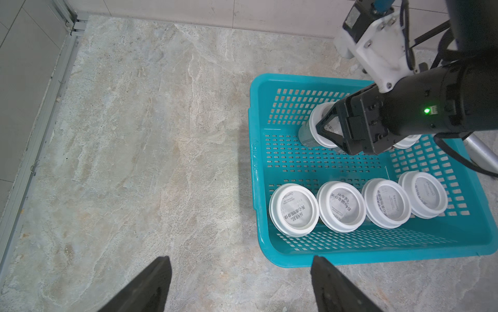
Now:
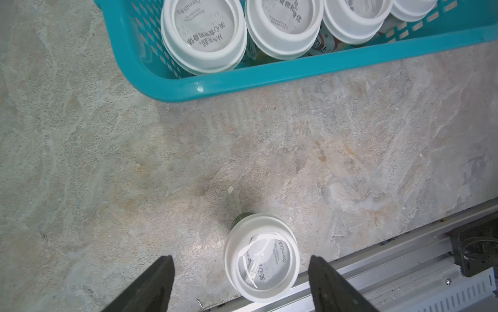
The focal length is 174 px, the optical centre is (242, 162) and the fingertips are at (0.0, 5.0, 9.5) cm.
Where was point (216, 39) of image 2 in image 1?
[299, 216]
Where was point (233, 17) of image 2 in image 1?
[311, 206]
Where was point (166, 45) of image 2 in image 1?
[272, 217]
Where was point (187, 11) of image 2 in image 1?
[285, 198]
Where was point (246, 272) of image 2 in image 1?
out of view
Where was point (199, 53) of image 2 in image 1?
[290, 226]
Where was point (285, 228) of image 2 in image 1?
out of view
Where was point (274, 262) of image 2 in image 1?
out of view
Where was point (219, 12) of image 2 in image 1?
[302, 199]
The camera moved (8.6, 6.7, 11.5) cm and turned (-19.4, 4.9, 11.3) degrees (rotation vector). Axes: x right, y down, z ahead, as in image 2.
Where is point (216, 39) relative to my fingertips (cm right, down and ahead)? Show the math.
Match in image 1: (299, 216)
Lens distortion: small, but non-square pixels can throw off triangulation
Depth by eye ≈ 14.7 cm
Right of the camera ≈ -2.2 cm
Down from the camera ≈ -9.7 cm
From the fingertips = (right, down, depth) - fingertips = (-2.2, -9.7, 14.7) - (0.0, 5.0, 9.5) = (-2.2, -14.7, 5.2) cm
Between the fingers? no
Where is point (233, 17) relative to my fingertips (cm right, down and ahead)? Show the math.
Match in image 1: (311, 206)
Lens distortion: small, but non-square pixels can throw off triangulation
Depth by eye ≈ 14.6 cm
Right of the camera ≈ -0.8 cm
Down from the camera ≈ -11.4 cm
From the fingertips = (right, down, depth) - fingertips = (-0.8, -11.4, 14.6) - (0.0, 5.0, 9.5) = (-0.8, -16.4, 5.1) cm
Between the fingers? no
